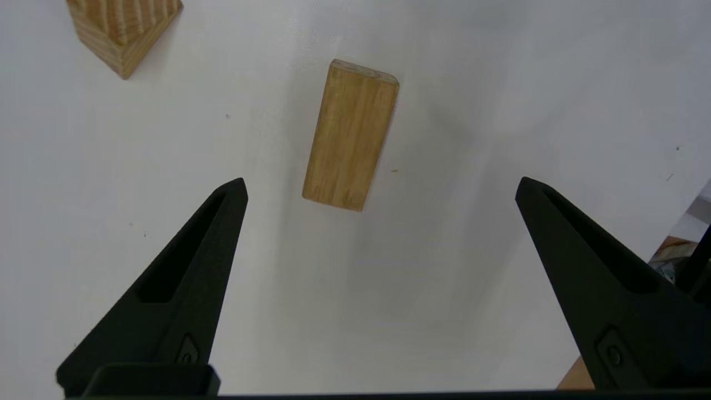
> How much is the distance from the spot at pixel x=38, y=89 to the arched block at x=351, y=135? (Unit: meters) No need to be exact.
I'd say 0.16 m.
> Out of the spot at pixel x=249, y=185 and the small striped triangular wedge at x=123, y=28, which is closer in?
The small striped triangular wedge at x=123, y=28 is nearer the lens.
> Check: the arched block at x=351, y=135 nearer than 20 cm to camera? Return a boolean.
true
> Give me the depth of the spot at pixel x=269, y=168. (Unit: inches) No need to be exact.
Approximately 8 in.
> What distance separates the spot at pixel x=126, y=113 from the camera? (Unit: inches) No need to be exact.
It's about 7 in away.
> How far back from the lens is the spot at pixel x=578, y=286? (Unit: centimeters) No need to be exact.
Roughly 9 cm.
